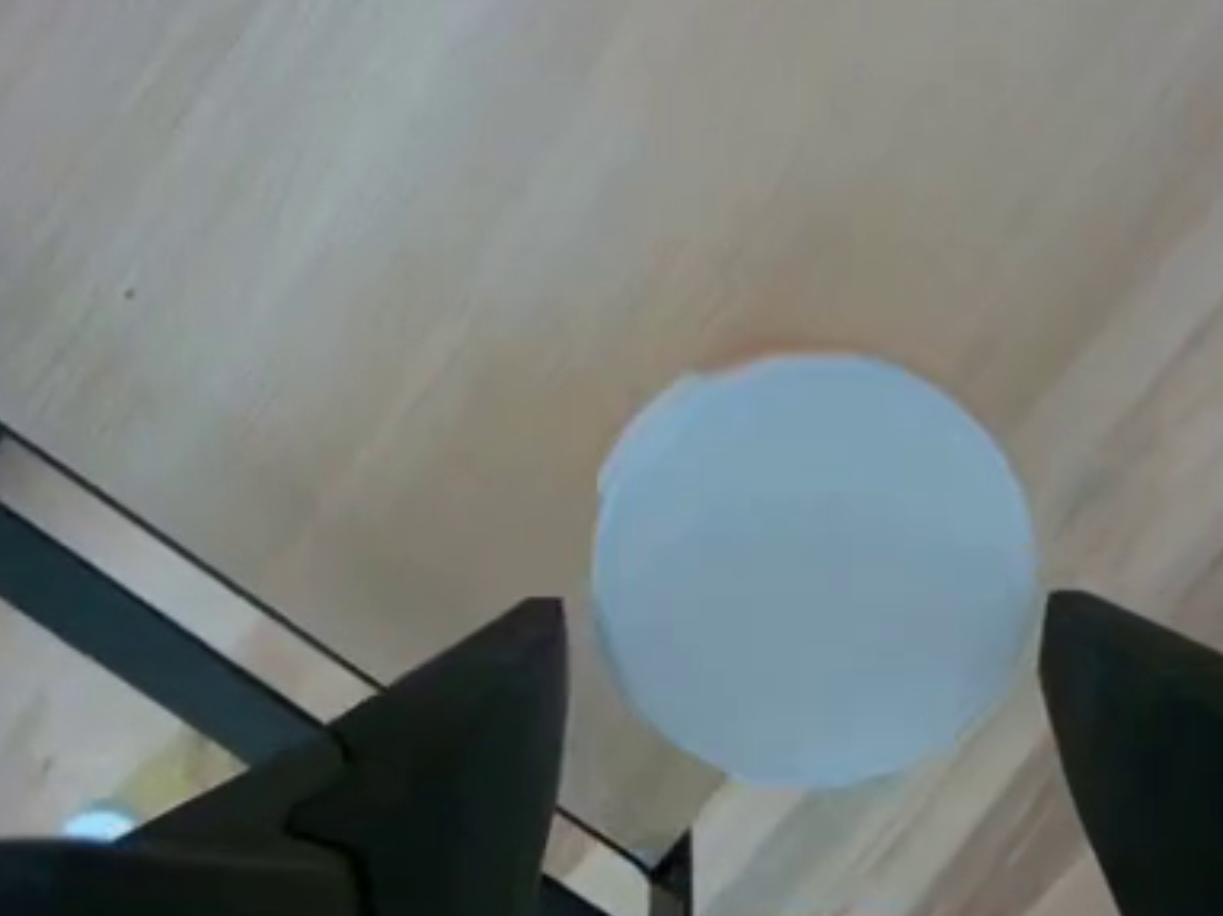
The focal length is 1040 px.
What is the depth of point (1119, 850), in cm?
9.0
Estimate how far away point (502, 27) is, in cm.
15.5
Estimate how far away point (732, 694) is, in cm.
10.3
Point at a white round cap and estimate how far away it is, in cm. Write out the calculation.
Pixel: (815, 560)
Opposite edges: (592, 571), (1036, 571)
Size in pixels = 1036 - 592 = 444 px
Physical size ~ 4.4 cm
Depth = focal length * physical size / size in pixels = 1040 * 4.4 / 444 = 10.3 cm
